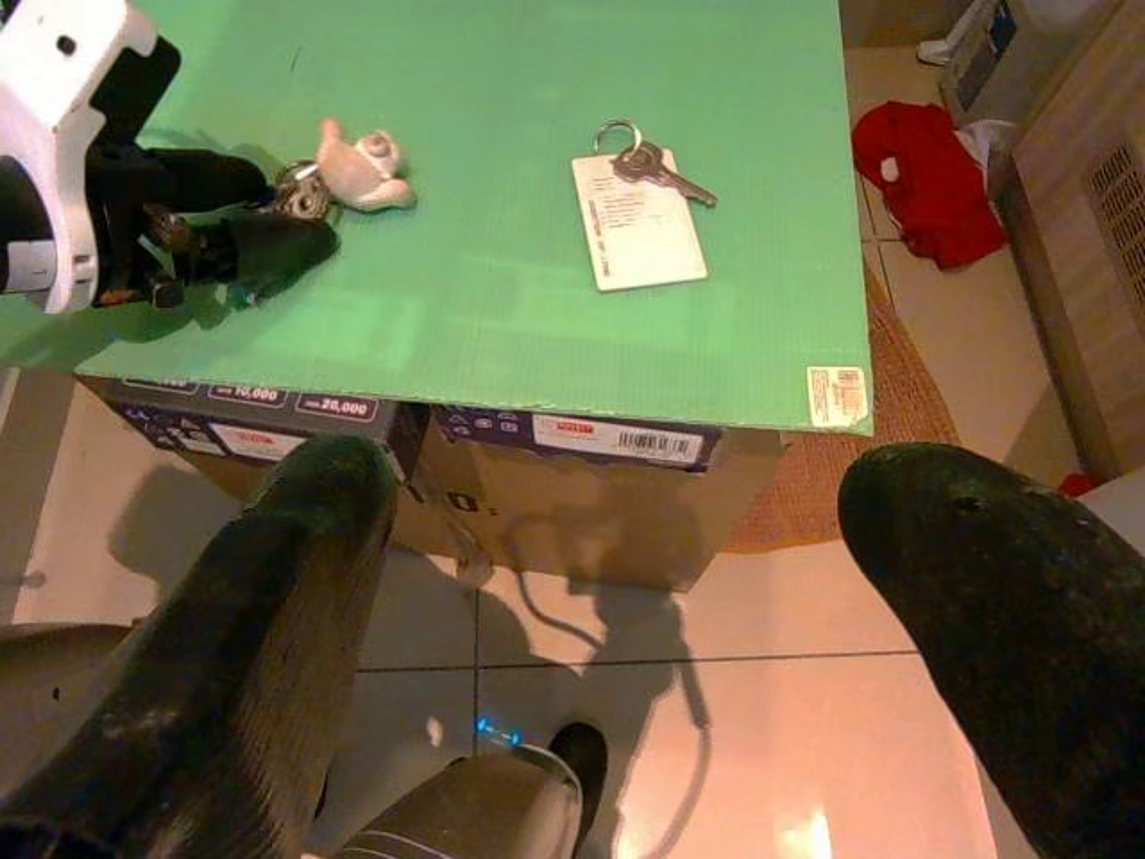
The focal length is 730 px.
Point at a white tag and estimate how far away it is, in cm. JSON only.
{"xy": [637, 222], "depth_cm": 34.3}
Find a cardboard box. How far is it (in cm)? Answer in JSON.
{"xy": [578, 514], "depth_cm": 57.1}
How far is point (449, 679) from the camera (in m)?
0.771
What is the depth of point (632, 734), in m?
0.742
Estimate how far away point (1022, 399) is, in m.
0.870
